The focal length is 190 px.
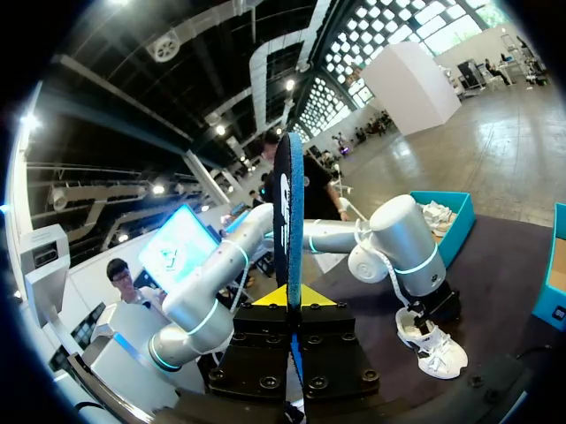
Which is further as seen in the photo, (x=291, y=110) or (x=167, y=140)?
(x=291, y=110)

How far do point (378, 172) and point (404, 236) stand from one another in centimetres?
464.5

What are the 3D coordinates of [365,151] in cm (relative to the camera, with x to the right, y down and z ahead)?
(276.5, -259.0, 665.8)

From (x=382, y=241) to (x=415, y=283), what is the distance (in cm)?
11.0

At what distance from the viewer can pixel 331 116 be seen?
23.841ft

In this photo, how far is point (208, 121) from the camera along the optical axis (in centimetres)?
544.8

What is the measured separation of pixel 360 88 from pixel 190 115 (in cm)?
622.7

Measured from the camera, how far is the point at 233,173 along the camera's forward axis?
7.533 metres

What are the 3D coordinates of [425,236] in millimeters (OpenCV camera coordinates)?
(225, 33, 264)

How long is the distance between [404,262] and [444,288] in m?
0.135

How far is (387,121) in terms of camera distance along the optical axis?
6.081m

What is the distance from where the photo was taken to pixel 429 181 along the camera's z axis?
2373 mm

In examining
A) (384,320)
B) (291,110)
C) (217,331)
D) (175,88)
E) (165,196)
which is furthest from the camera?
(291,110)

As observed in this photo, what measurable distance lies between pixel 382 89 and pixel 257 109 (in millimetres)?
4685

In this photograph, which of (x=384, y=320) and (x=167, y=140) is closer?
(x=384, y=320)

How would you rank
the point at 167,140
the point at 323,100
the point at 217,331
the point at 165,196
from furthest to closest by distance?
the point at 323,100, the point at 165,196, the point at 167,140, the point at 217,331

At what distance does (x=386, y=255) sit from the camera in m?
0.301

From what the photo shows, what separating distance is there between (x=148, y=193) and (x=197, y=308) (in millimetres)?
7494

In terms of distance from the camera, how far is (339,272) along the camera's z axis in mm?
979

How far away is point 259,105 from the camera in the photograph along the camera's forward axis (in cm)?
620.3

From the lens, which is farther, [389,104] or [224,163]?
[224,163]

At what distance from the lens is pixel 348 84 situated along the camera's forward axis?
5864 millimetres

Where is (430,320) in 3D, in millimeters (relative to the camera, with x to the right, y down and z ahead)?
(299, 229, 285)
